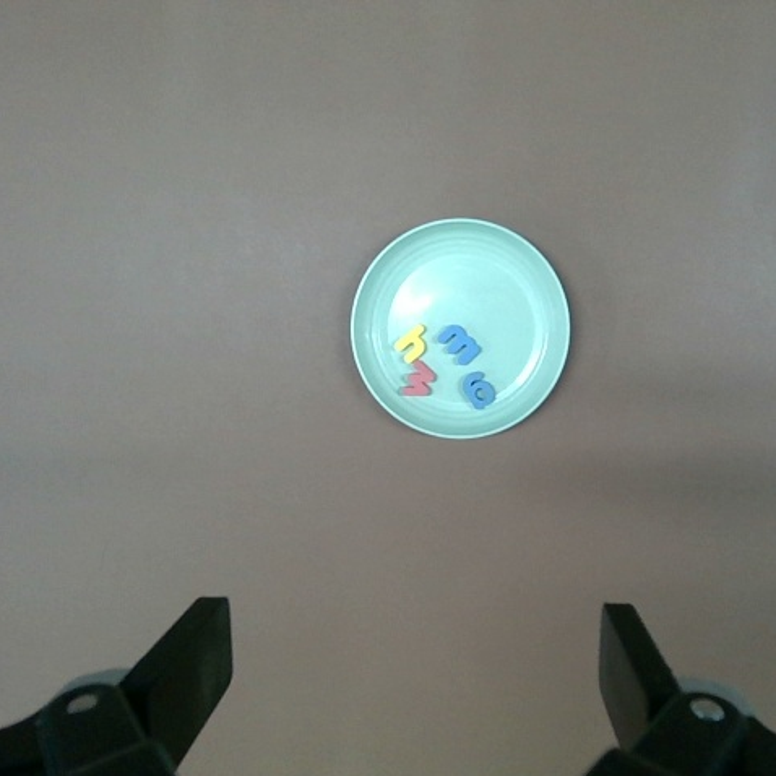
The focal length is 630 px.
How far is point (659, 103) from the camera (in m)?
0.57
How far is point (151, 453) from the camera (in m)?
0.62
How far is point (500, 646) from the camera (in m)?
0.64
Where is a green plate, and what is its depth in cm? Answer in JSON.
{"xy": [463, 280], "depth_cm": 58.8}
